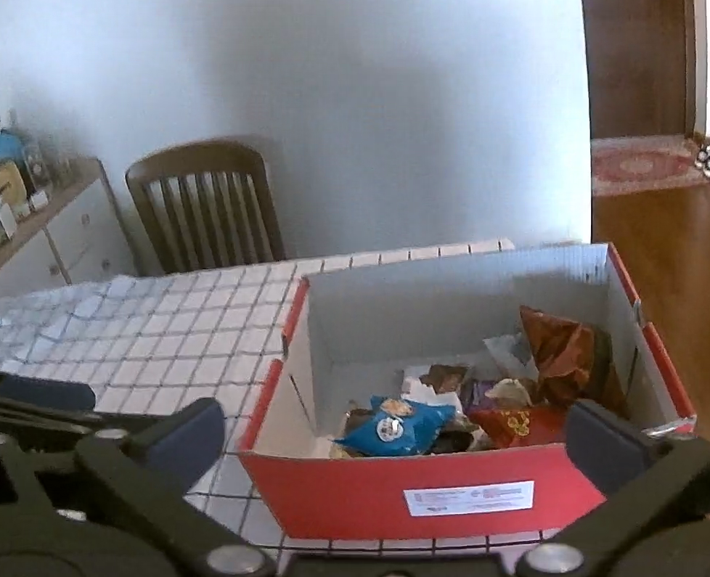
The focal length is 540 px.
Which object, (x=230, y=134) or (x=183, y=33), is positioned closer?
(x=183, y=33)

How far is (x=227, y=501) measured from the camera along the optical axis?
416 mm

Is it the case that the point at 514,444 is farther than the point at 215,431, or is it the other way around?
the point at 514,444

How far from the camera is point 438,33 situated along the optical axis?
43.22 inches

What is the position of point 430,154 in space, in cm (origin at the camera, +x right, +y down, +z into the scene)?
(17.8, -32.3, 126.4)

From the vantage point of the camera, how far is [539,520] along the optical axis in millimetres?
320

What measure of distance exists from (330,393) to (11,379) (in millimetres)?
318

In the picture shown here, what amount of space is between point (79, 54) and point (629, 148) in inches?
103.09

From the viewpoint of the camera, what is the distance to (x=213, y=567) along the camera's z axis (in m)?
0.056

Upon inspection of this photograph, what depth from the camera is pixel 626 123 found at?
8.526ft

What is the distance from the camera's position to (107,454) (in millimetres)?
82

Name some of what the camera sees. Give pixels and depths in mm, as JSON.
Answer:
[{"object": "wooden chair", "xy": [206, 205], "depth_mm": 1364}, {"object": "brown foil bag", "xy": [568, 350], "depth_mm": 340}, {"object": "blue bag", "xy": [395, 425], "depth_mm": 369}, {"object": "red cardboard box", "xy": [335, 484], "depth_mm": 316}, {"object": "red bag", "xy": [515, 423], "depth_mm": 351}]

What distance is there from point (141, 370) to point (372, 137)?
0.857m

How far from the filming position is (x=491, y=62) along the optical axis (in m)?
1.119

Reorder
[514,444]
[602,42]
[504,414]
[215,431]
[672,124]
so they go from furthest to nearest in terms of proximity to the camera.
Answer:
[672,124]
[602,42]
[504,414]
[514,444]
[215,431]

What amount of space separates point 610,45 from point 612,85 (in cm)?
22.3

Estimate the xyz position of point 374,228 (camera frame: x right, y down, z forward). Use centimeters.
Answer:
(5.1, -15.6, 139.2)

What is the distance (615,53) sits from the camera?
2.398 meters
